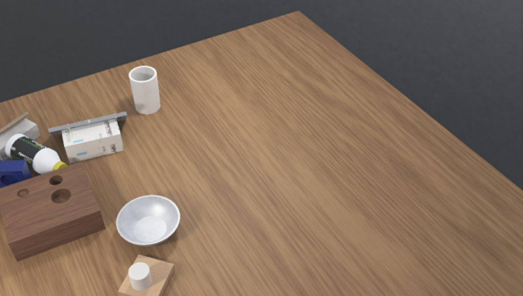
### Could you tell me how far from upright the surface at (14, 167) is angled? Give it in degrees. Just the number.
89

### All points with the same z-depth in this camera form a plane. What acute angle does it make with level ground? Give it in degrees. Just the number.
46

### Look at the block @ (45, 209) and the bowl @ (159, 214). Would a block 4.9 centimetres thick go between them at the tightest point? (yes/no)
No.

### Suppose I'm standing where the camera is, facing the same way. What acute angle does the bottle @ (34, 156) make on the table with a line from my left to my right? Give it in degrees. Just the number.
31

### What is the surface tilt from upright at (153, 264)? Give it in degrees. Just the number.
90

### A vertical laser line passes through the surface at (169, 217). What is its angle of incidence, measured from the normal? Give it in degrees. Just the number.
44

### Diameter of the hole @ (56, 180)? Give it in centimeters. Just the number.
2.6

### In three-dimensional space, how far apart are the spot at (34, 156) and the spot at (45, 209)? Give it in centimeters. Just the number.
15.9

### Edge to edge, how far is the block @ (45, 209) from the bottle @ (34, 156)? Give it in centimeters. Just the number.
1.5

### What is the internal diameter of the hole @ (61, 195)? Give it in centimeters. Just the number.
3.7

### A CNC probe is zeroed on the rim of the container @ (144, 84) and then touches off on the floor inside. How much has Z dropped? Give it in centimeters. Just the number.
9.0

